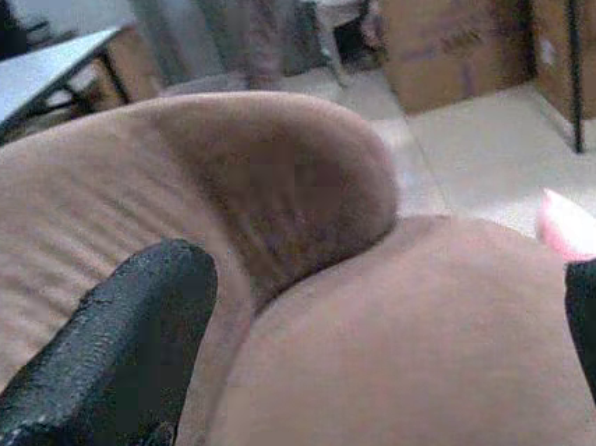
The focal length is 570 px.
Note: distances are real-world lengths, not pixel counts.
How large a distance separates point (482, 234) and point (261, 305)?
35.2 centimetres

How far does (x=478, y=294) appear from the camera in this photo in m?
0.716

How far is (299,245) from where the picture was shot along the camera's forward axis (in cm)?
89.2

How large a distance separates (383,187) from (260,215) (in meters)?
0.208

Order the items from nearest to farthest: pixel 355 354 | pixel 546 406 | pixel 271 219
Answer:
pixel 546 406 → pixel 355 354 → pixel 271 219

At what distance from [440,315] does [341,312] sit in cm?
14.8

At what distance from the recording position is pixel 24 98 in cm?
105.4

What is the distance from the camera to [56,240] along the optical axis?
0.654 metres

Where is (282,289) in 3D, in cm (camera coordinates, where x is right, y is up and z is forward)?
(-2.4, -10.5, 90.3)

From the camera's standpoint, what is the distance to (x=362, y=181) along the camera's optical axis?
0.895 m

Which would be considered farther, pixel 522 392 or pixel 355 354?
pixel 355 354

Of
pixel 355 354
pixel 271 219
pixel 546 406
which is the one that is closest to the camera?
pixel 546 406

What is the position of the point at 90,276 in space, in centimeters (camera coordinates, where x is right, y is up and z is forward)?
(-23.0, -6.0, 65.3)

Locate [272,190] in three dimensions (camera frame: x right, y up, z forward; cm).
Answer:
(-3.7, 4.8, 85.9)

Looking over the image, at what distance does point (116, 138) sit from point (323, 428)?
0.461 meters

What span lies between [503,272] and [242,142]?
41.1cm

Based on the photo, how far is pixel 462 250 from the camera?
2.672 ft

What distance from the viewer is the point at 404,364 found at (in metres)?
0.655

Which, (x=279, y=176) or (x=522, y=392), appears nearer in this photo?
(x=522, y=392)

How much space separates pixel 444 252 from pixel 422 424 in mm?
311

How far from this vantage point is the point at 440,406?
58.7 centimetres

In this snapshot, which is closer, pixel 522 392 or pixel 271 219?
pixel 522 392

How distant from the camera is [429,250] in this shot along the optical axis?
2.780ft
